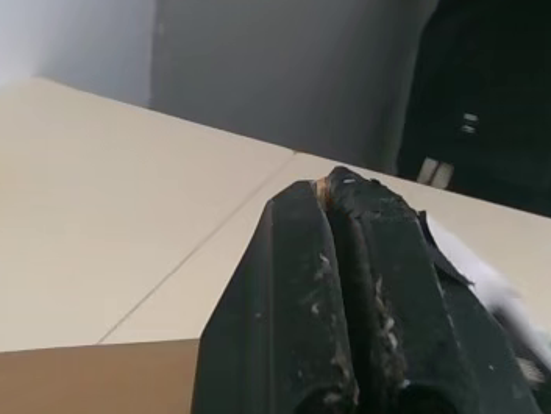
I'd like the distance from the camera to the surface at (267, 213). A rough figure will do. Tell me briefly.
Roughly 3 in from the viewpoint.

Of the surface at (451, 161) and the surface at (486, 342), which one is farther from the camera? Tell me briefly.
the surface at (451, 161)

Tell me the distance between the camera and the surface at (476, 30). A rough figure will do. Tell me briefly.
Close to 33 in.

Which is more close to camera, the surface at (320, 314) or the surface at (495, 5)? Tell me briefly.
Going with the surface at (320, 314).

